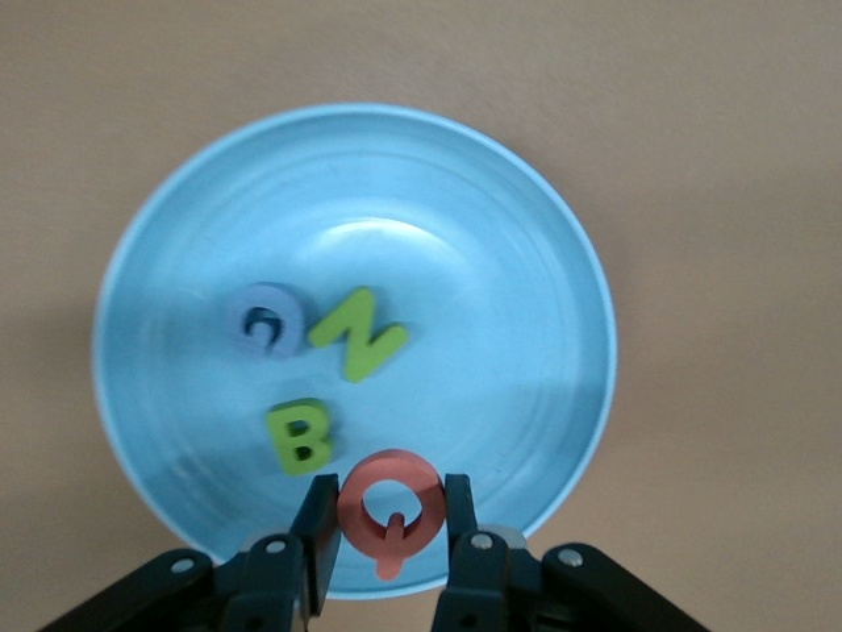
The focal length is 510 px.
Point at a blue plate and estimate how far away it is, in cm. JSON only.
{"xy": [325, 200], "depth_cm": 19.8}
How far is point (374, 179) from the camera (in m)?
0.197
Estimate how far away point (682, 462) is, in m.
0.243
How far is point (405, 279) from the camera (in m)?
0.208
